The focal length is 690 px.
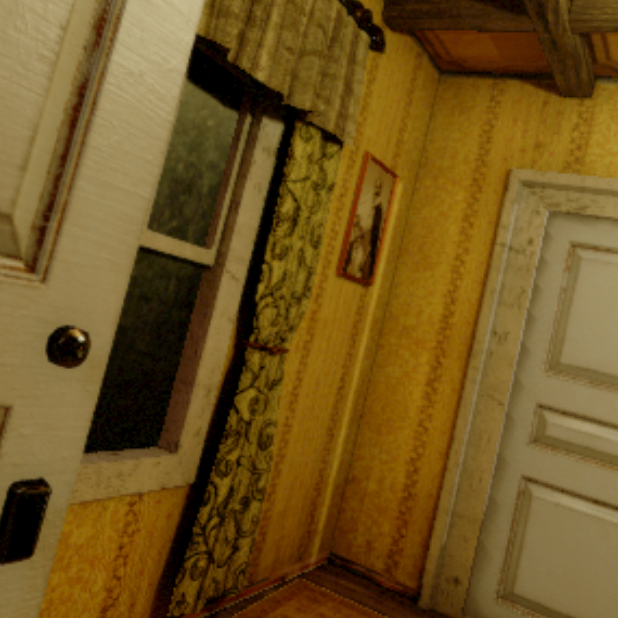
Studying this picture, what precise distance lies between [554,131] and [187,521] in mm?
2709

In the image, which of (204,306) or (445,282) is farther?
(445,282)

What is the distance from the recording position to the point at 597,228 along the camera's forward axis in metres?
3.62

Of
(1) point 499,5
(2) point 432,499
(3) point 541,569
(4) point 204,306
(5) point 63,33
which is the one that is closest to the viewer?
(5) point 63,33

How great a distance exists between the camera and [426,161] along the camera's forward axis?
159 inches

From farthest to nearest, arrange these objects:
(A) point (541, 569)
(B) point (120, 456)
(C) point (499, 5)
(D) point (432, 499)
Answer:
(D) point (432, 499), (A) point (541, 569), (C) point (499, 5), (B) point (120, 456)

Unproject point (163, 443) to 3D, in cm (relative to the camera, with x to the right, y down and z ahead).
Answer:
(-55, 49, 266)

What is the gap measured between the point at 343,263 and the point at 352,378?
74cm

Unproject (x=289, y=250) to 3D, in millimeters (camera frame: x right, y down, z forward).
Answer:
(-79, -242, 2747)

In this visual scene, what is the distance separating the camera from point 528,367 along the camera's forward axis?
3711 millimetres

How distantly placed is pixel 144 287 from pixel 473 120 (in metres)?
2.39

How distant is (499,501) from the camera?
12.2 feet

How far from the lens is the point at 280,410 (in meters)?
3.24

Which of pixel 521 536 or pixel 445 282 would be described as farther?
pixel 445 282

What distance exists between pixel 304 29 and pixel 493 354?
205 cm

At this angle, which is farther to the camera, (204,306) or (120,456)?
(204,306)

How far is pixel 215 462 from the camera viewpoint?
8.84 ft

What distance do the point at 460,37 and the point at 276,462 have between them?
92.8 inches

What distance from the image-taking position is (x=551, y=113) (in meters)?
3.73

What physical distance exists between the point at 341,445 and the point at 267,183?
1761 mm

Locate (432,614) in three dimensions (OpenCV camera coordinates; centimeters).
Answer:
(62, 153, 370)

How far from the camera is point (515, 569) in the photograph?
365 centimetres

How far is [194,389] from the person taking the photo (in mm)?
2628
